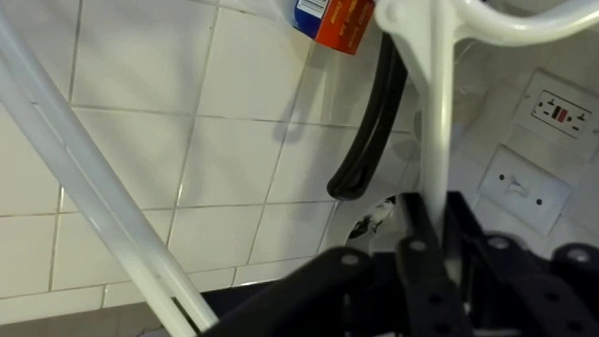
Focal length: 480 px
[request] Is point (162, 123) set back farther from the camera than the white rod at (438, 103)? Write 1 for yes and 0 for no.
[reply] 1
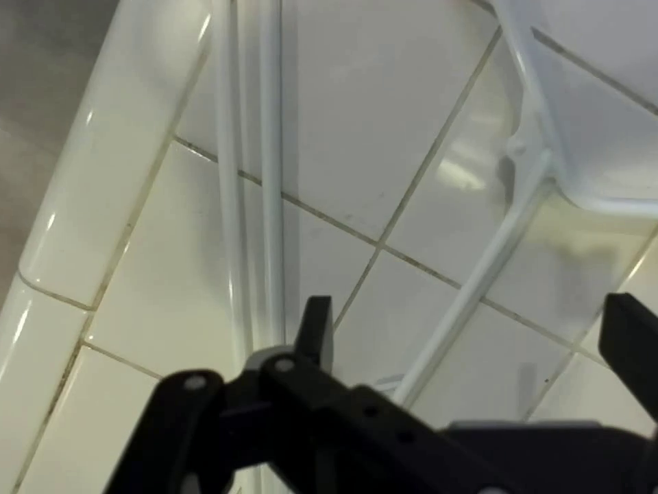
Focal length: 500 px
[request] Is point (238, 298) set back farther from the camera than point (303, 400)? Write 1 for yes and 0 for no.
[reply] 1
